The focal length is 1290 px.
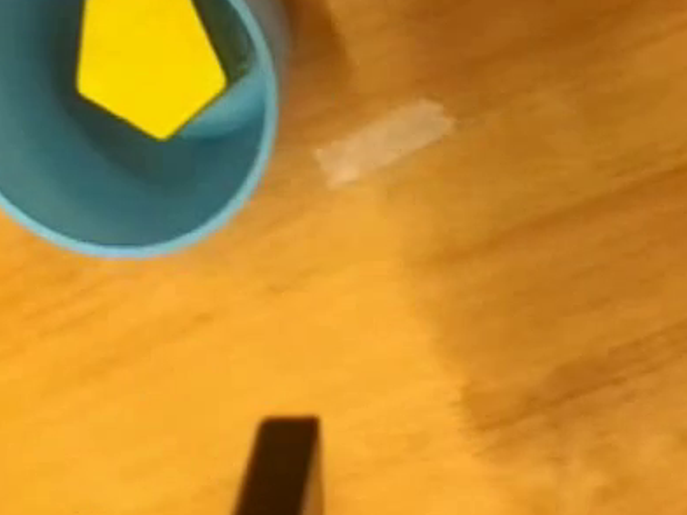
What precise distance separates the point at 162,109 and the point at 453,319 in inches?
4.28

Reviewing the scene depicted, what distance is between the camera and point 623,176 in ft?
1.198

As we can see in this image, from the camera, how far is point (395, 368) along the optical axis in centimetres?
39.2

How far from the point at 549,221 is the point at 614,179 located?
22 millimetres

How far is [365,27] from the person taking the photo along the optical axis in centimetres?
36.5

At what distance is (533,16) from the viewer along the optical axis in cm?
35.7

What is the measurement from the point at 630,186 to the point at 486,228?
43 mm

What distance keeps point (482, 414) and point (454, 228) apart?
5.9 centimetres

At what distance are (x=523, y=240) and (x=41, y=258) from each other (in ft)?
0.478

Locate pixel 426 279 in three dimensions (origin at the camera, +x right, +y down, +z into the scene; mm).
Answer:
(25, 7, 383)

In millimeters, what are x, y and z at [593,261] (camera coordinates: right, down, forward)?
(74, 1, 373)

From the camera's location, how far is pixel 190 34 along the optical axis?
32.5 centimetres

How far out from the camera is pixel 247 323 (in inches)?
15.55

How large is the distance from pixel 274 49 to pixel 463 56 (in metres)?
0.064

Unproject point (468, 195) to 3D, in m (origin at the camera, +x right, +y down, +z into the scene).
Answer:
(0.037, -0.018, 0.374)

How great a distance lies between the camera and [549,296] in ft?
1.242

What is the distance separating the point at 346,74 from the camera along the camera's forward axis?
36.9cm

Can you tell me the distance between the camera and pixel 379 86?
1.211 feet
